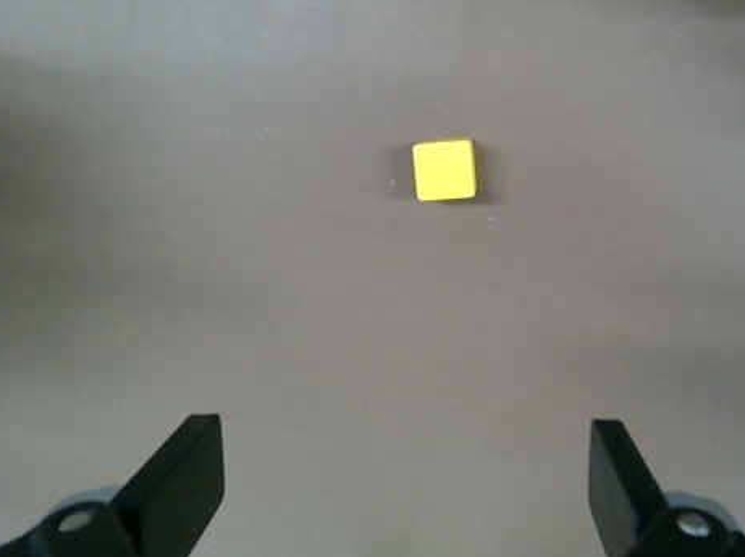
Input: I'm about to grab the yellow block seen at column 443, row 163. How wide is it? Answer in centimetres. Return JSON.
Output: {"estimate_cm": 5.0}
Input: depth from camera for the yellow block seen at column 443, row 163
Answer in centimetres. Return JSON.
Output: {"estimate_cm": 53.8}
